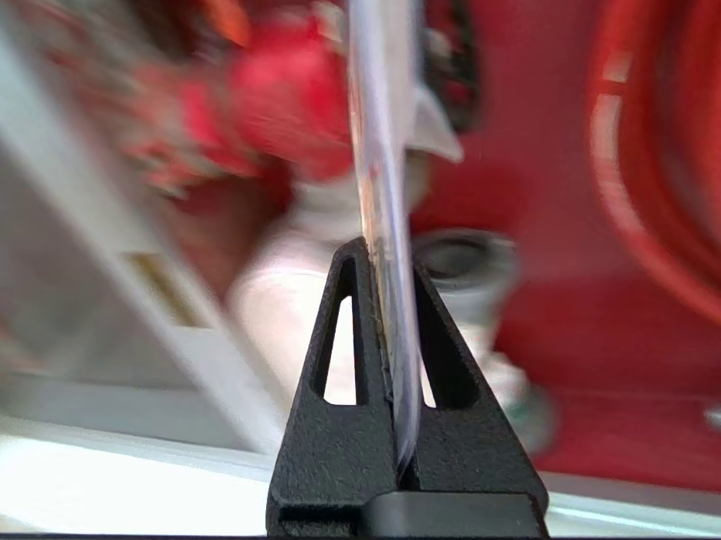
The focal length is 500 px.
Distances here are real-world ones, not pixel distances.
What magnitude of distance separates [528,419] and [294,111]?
42.7 cm

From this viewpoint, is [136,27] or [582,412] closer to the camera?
[136,27]

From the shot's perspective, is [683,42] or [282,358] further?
[282,358]

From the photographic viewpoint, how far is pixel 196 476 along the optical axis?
74.9 cm

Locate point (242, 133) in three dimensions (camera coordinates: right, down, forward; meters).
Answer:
(-0.085, -0.098, 0.353)

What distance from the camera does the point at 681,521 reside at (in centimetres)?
42.8

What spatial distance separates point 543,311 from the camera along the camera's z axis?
1.795ft

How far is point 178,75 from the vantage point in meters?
0.380

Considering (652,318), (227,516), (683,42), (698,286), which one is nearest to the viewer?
(683,42)

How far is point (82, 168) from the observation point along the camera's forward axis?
373 mm

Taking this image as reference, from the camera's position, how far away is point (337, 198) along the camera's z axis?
0.390 metres

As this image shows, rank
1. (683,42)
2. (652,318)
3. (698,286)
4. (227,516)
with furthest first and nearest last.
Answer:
(227,516)
(652,318)
(698,286)
(683,42)

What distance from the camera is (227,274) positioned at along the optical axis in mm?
499

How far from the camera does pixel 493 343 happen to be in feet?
1.968

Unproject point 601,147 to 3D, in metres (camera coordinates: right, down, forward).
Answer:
(0.148, -0.076, 0.317)

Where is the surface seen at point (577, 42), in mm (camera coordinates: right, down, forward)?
(150, -159, 355)

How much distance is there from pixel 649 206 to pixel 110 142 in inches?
15.77

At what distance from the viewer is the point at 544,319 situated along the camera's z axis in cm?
55.6

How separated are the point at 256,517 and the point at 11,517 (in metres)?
0.528

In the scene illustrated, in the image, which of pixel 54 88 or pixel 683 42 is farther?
pixel 54 88

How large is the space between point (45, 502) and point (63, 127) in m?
0.784

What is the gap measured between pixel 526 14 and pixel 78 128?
0.342m

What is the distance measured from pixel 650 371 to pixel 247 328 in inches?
17.14
